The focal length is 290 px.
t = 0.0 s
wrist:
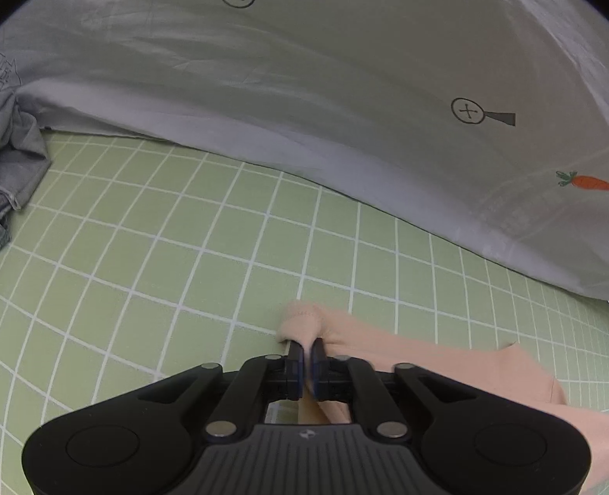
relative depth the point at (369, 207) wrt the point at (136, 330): 10.8 cm
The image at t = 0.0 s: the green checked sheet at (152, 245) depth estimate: 20.1 cm
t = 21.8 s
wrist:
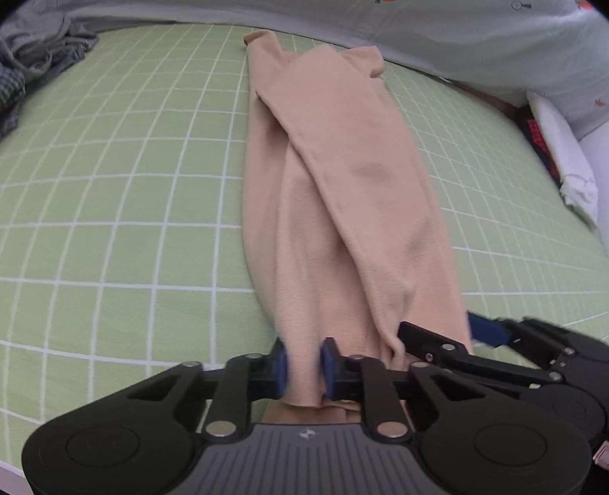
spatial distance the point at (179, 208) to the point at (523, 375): 24.3 cm
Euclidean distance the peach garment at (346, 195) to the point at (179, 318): 13.3 cm
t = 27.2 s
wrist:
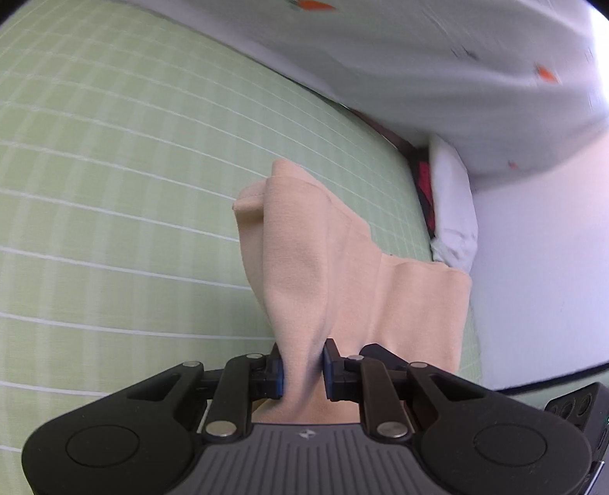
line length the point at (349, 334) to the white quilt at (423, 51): 48.7 cm
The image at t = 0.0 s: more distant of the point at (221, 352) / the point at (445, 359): the point at (445, 359)
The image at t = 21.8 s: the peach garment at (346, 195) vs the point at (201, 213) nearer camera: the peach garment at (346, 195)
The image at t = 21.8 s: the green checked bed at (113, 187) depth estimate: 20.5 cm
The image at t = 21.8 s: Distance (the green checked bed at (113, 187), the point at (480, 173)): 45.0 cm
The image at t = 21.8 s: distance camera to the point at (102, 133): 23.3 cm
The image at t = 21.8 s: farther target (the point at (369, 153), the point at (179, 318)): the point at (369, 153)
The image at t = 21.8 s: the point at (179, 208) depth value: 21.0 cm
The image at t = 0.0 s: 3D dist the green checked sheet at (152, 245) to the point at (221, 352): 9.9 cm
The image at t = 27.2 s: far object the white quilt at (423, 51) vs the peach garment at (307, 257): the white quilt
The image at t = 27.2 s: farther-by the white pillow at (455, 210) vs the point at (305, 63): 20.4 cm
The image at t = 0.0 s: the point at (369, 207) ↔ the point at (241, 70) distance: 16.9 cm
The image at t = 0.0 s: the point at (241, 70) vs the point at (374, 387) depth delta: 11.5 cm
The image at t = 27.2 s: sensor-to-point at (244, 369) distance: 9.0 cm
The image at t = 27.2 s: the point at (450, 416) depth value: 5.8 cm
